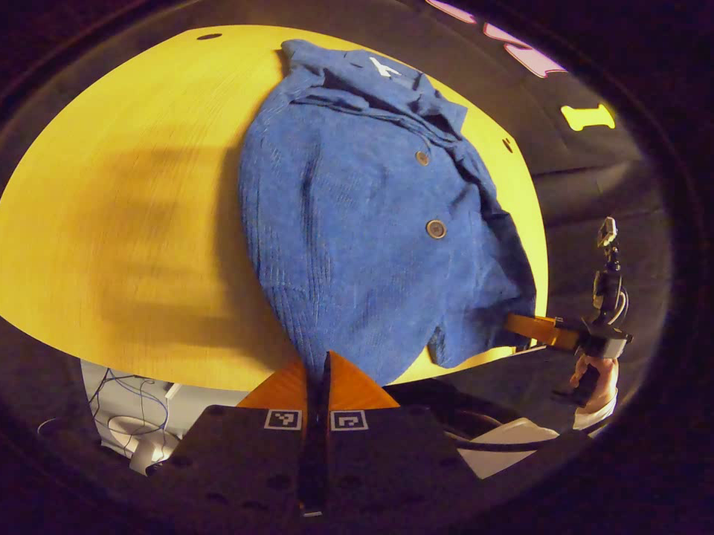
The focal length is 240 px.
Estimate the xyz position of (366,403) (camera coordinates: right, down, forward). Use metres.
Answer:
(0.006, 0.063, 0.084)

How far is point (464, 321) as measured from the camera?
0.272 metres

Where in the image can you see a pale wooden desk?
(124, 224)

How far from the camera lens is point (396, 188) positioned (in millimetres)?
233

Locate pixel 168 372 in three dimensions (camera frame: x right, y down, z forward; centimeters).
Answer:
(-14.3, 9.5, 12.5)

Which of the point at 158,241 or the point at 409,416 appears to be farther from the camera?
the point at 158,241

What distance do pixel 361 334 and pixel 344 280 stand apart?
54mm

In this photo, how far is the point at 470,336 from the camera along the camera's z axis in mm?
274

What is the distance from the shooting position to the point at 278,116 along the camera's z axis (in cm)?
17.0

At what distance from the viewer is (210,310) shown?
5.82 inches

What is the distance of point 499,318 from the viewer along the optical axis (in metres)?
0.295

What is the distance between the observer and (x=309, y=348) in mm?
132

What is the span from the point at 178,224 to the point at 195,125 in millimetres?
115

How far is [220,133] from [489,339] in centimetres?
41.8

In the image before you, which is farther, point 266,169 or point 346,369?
point 266,169

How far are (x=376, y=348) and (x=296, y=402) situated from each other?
12.3 centimetres

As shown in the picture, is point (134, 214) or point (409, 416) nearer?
point (409, 416)

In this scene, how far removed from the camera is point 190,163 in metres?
0.143
